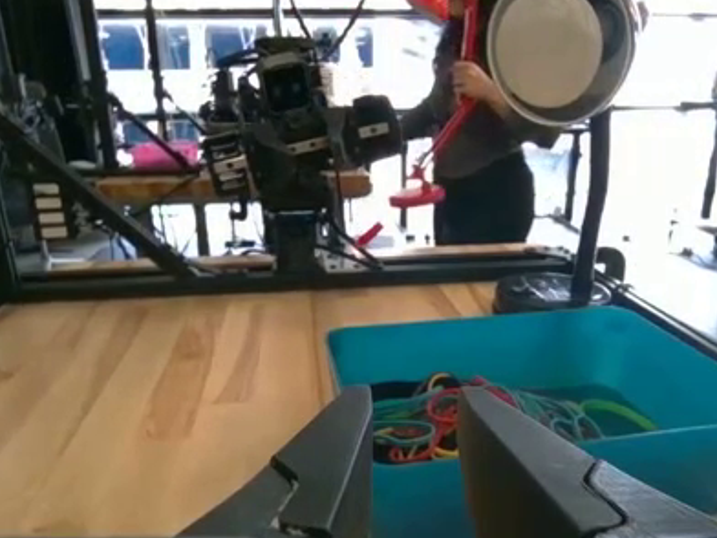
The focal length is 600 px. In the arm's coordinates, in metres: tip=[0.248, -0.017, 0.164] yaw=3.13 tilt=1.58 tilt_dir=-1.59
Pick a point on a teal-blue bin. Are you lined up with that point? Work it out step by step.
Teal-blue bin: pixel (589, 346)
Where the gripper would land if lowered vertically: below the image
Error right in the image ≈ 0.171 m
Error up in the image ≈ 0.369 m
Image right, in the arm's axes = (cos(yaw), sin(yaw)) = (cos(3.13), sin(3.13)) = (-1.000, 0.012)
Image up, in the arm's axes = (-sin(yaw), cos(yaw)) = (-0.012, -1.000)
Move = error right × image right + error up × image up = 0.171 × (-1.000, 0.012) + 0.369 × (-0.012, -1.000) = (-0.175, -0.367) m
Goal = tip + move = (0.248, -0.017) + (-0.175, -0.367) = (0.073, -0.384) m
Distance to move = √((-0.175)² + (-0.367)²) = 0.407 m
Lined up (within 0.02 m)? 0.407 ≥ 0.02, so no
